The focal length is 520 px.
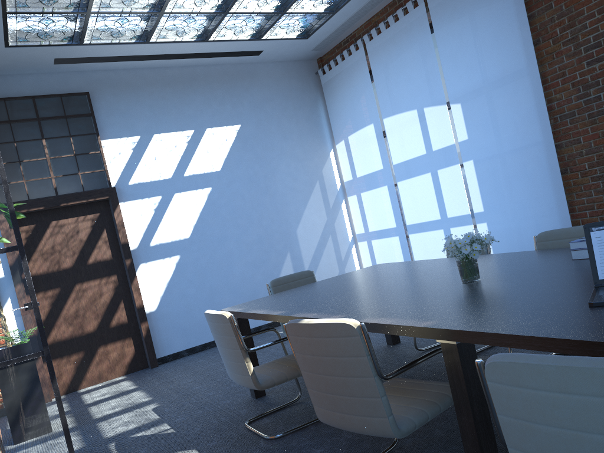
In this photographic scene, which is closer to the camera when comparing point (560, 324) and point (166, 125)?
point (560, 324)

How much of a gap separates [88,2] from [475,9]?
403 centimetres

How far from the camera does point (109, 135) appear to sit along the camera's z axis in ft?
22.8

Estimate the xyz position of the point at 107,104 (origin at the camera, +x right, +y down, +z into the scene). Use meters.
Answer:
(-2.59, -1.90, 6.95)

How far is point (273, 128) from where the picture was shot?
810 cm

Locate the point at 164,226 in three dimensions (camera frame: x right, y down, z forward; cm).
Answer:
(-189, -29, 718)

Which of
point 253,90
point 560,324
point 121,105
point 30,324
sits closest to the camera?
point 560,324

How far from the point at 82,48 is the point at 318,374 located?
5.43 meters

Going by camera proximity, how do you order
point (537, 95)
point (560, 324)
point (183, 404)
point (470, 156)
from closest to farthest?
point (560, 324) < point (183, 404) < point (537, 95) < point (470, 156)

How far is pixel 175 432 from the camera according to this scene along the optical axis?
4.14 m

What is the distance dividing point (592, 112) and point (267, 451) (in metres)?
4.21

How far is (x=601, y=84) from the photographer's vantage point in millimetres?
4776

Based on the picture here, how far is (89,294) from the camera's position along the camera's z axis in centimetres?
672

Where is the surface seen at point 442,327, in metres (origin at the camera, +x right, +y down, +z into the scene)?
(0.58, 0.33, 2.18)

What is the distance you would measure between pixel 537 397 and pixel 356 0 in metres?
6.38

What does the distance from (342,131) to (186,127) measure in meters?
2.43

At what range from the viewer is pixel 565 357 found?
1.17 metres

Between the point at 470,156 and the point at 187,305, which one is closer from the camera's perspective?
the point at 470,156

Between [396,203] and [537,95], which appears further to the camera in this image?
[396,203]

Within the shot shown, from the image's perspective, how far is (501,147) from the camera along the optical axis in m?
5.76

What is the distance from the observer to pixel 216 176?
7.60m

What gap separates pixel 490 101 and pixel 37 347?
5.06 m

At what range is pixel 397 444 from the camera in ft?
9.93
